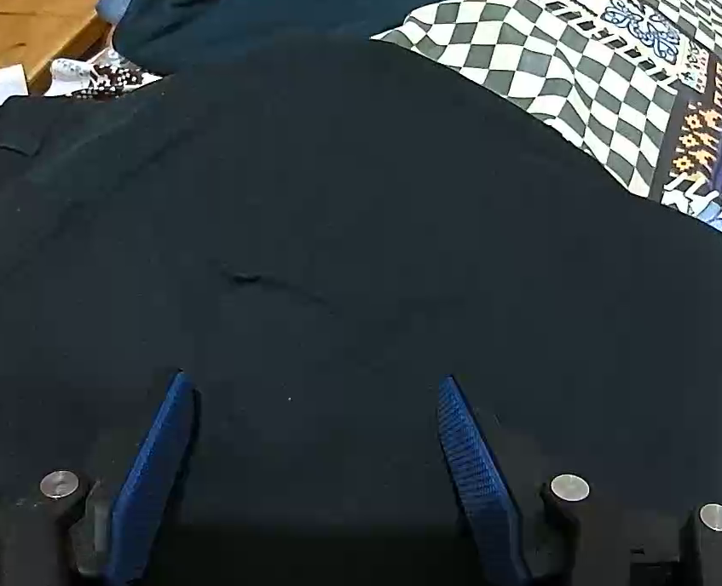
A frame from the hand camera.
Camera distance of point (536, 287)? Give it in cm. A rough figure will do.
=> ~14 cm
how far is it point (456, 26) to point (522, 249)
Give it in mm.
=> ~166 mm
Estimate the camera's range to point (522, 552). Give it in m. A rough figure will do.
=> ~0.07 m
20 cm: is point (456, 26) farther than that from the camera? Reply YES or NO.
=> YES
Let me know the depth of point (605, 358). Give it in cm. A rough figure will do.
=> ~13 cm
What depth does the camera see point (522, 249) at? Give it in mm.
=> ~142 mm
